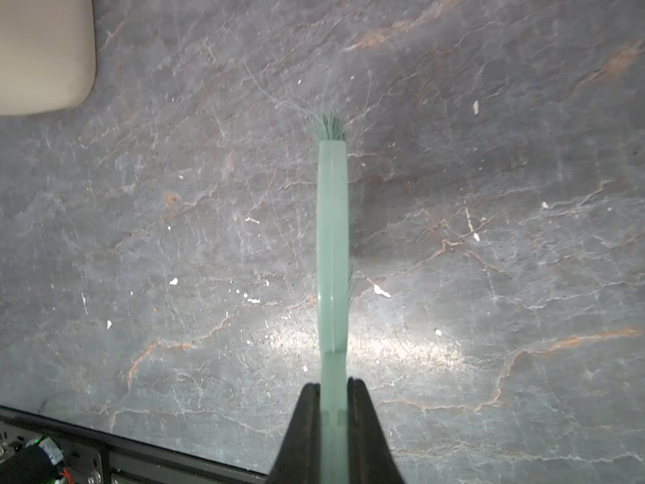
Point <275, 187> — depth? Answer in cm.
It's 25.2cm away.
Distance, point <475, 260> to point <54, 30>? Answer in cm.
approx 42.3cm
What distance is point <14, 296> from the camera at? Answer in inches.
Roughly 15.4in.
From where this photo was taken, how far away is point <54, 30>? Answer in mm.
The depth is 262mm.
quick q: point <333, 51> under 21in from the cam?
yes
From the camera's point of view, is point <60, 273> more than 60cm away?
no
